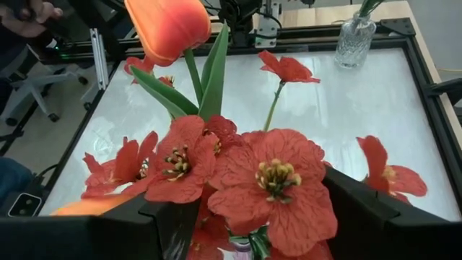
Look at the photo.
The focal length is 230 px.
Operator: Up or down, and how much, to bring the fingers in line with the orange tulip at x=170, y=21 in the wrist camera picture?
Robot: Shift 7 cm up to line up.
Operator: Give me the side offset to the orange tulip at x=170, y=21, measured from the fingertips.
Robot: Roughly 4 cm to the left.
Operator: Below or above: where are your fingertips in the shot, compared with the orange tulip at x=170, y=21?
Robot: In the shot, the fingertips are below the orange tulip at x=170, y=21.
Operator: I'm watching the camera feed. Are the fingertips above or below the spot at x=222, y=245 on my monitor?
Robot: In the photo, the fingertips are above the spot at x=222, y=245.
